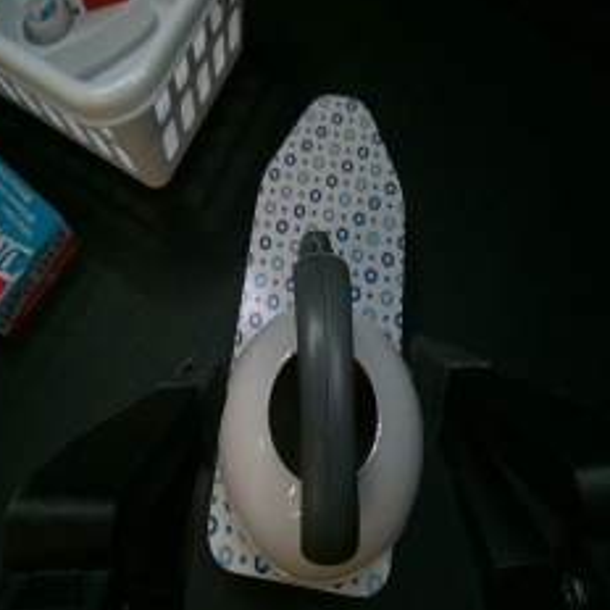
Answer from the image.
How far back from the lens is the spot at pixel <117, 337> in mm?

About 328 mm from the camera.

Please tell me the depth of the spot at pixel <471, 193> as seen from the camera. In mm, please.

Its depth is about 363 mm.

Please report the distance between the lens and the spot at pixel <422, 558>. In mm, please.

It's roughly 276 mm from the lens.

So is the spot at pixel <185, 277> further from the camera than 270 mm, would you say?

Yes

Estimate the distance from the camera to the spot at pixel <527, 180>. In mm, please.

Maybe 367 mm.

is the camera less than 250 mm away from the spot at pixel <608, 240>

No

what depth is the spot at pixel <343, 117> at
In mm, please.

About 358 mm.

